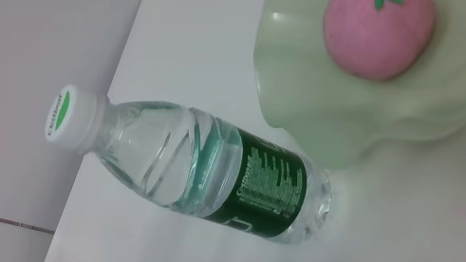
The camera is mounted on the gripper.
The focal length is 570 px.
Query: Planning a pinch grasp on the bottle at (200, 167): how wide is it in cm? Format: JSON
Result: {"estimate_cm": 5.8}
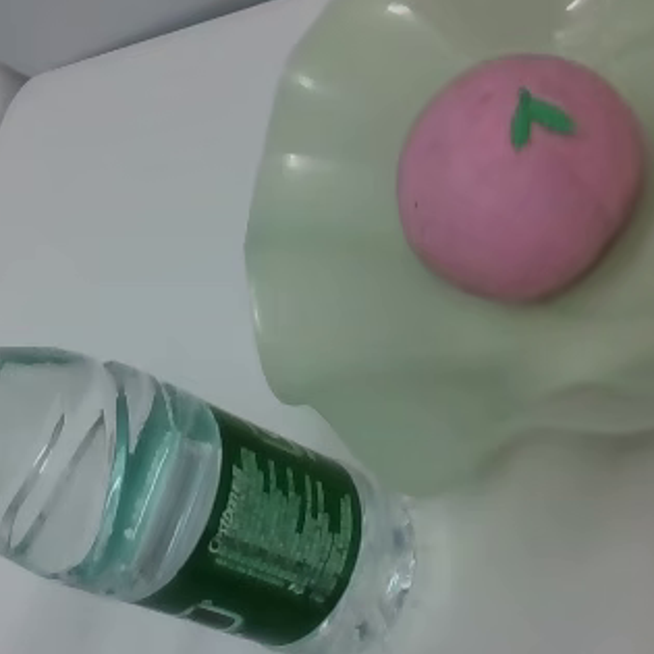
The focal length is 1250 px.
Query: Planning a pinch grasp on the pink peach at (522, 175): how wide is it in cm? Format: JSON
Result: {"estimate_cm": 6.1}
